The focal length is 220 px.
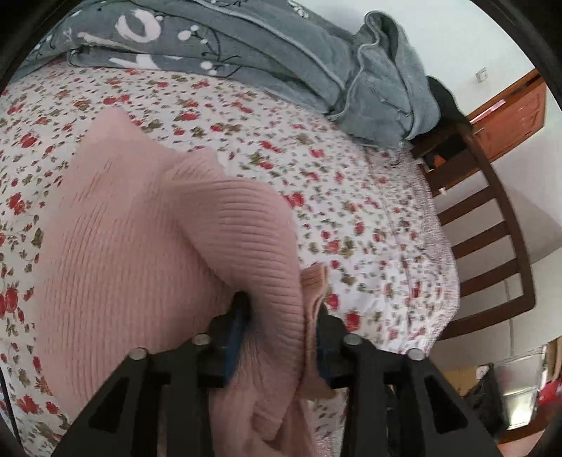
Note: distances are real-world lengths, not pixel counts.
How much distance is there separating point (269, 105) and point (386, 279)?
36.4 cm

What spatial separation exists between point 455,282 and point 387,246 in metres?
0.34

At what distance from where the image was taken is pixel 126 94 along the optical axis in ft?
0.66

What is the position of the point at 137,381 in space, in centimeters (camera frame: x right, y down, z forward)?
(-4.7, 4.5, 5.0)

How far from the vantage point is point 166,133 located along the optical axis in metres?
0.21

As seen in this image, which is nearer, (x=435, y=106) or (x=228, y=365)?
(x=228, y=365)

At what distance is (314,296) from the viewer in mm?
108

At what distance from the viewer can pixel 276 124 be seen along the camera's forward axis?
331mm

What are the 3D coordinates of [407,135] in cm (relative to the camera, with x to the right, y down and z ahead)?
(34.5, -28.9, 44.6)

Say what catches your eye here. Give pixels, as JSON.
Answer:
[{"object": "pink sweater", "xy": [148, 253]}]

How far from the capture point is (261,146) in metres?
0.28

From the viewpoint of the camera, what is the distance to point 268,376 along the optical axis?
9.5 centimetres

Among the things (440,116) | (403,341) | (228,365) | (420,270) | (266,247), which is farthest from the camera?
(440,116)

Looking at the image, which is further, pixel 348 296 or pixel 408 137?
pixel 408 137

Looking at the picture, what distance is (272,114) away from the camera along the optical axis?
0.34m

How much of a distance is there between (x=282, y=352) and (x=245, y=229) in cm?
6.3

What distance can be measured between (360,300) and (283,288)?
179 mm

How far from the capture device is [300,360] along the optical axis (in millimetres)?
98
